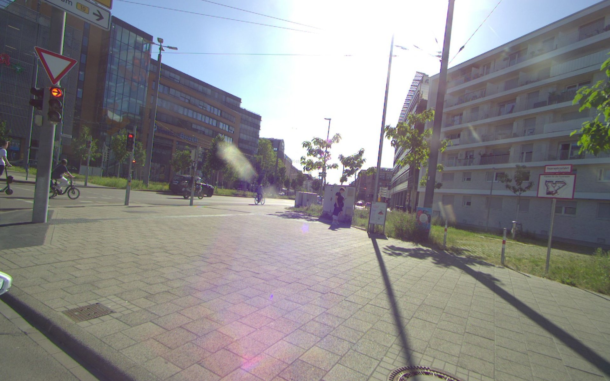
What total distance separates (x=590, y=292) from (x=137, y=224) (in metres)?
10.9

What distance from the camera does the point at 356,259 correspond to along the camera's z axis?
709cm

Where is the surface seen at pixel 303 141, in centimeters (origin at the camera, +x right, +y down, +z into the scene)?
(-19, -417, 2375)

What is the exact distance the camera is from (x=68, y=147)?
2297 inches

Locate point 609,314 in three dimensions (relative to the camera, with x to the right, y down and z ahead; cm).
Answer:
(475, 174, 491)

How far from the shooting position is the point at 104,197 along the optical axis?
17141 mm

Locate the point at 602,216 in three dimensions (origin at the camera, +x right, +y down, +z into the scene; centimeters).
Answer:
(2619, 152, 2773)

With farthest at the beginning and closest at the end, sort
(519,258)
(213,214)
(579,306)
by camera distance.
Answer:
1. (213,214)
2. (519,258)
3. (579,306)

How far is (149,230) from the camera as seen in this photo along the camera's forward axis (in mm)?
8101

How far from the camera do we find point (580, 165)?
29.1 m

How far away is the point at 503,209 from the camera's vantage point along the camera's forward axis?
36.4m

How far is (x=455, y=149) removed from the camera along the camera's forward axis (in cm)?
4288

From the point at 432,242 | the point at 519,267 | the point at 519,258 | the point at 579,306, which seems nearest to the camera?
the point at 579,306

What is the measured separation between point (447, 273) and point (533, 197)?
34102 millimetres

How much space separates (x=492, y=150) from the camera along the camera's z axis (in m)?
38.6

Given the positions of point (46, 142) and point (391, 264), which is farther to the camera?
point (46, 142)

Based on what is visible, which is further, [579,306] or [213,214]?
[213,214]

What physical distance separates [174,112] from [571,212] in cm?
7620

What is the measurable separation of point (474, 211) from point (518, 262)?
114ft

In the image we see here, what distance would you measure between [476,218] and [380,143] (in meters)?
32.9

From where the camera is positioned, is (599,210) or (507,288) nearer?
(507,288)

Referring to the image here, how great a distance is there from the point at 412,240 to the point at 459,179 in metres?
35.1

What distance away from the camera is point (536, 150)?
3308cm
